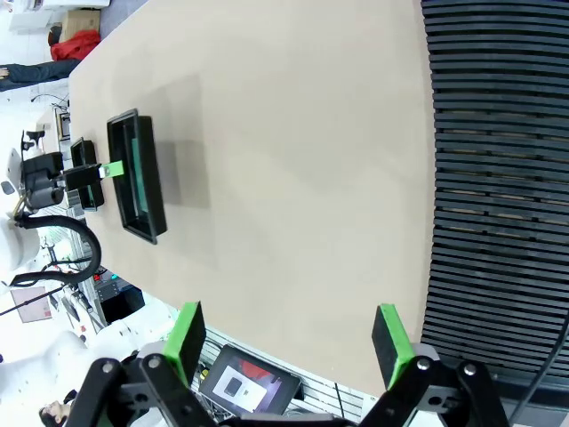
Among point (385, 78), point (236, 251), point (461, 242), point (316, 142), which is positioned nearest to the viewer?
point (461, 242)

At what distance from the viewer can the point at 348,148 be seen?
0.986ft

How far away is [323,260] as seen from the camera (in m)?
0.356

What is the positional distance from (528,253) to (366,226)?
6.29 inches

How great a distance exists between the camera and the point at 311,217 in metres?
0.350

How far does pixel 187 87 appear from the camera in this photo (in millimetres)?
417

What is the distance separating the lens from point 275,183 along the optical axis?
36.8 cm

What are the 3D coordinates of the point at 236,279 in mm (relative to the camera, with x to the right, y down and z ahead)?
(-70, 86, 461)

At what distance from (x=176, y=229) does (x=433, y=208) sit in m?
0.415

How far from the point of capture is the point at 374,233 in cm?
30.9

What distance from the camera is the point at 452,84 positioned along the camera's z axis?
0.671 feet

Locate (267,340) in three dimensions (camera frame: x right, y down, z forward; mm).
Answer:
(-26, 181, 461)

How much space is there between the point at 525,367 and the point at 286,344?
1.045 feet

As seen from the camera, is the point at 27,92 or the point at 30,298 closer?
the point at 30,298

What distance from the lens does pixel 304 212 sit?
1.160 feet

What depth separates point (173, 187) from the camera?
0.499 m

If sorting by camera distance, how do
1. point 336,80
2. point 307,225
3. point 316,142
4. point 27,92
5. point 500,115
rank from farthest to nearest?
point 27,92 > point 307,225 > point 316,142 > point 336,80 > point 500,115

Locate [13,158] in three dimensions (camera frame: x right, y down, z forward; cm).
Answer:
(-42.9, -10.0, 36.5)

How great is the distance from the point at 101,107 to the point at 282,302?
23.16 inches

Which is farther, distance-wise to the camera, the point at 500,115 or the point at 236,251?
the point at 236,251

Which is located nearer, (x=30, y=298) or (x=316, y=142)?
(x=316, y=142)

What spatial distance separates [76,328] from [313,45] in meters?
2.690

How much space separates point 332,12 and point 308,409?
76.9 cm
